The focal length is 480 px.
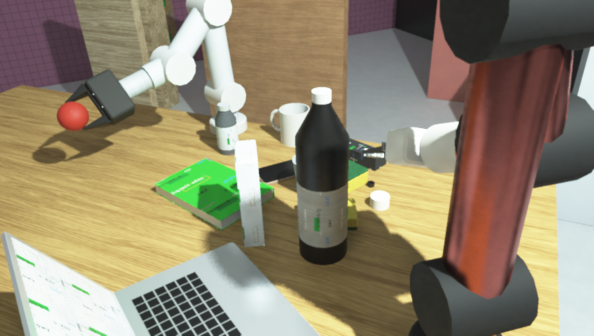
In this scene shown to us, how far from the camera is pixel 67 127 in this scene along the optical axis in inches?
40.75

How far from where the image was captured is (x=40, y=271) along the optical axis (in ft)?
2.106

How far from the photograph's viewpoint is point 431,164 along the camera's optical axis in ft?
2.179

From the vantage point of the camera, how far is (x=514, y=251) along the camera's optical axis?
53.2cm

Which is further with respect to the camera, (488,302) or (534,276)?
(534,276)

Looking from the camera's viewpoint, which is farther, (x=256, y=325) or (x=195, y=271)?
(x=195, y=271)

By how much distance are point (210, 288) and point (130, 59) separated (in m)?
1.899

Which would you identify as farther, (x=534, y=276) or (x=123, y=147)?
(x=123, y=147)

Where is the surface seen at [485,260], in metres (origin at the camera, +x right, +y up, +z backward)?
(0.206, -0.101, -0.525)

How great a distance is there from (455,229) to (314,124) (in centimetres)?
28.7

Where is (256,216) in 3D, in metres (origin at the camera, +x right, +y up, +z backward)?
(-0.074, -0.088, -0.871)

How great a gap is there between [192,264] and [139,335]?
162mm

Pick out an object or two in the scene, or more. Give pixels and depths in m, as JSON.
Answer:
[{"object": "bottle", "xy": [322, 182], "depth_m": 0.766}, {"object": "cylinder", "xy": [380, 200], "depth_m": 0.980}, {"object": "book", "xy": [208, 192], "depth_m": 1.031}]

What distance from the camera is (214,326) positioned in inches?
28.56

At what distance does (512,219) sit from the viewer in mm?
500

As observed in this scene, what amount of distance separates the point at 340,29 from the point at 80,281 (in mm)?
1679

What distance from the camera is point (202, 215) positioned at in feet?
3.228

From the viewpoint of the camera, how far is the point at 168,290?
0.795 meters
